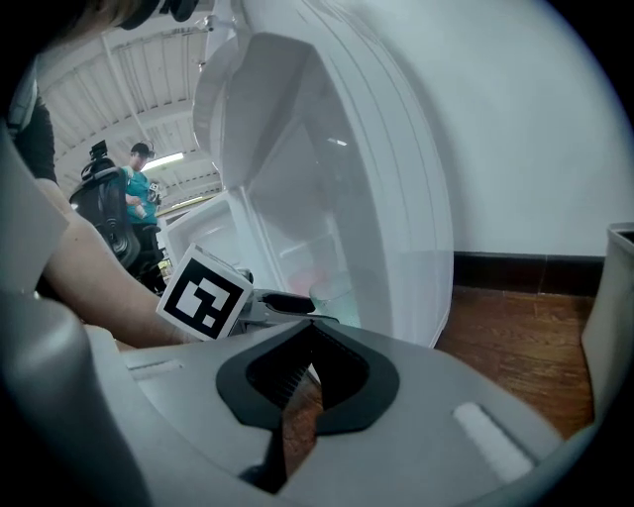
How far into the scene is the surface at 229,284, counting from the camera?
11.2 cm

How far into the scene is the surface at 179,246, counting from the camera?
35.8 cm

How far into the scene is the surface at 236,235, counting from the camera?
34.9 cm

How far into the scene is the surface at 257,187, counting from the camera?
26.5 cm

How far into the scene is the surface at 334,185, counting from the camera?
9.4 cm

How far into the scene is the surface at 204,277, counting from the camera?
10.3 cm

